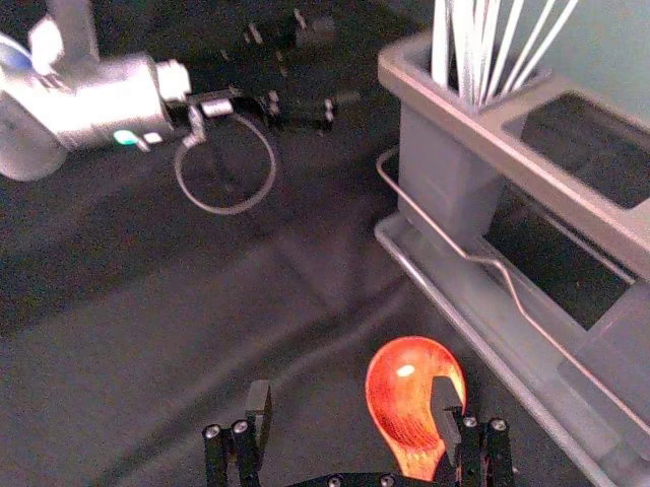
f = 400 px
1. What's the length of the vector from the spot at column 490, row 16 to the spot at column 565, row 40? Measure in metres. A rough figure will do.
0.68 m or so.
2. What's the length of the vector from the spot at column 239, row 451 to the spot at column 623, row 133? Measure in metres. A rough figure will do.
0.20 m or so.
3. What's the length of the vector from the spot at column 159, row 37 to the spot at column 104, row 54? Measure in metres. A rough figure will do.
0.09 m or so.
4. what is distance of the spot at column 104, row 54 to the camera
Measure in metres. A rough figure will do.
It's 0.63 m away.
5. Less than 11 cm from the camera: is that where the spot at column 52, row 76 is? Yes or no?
no
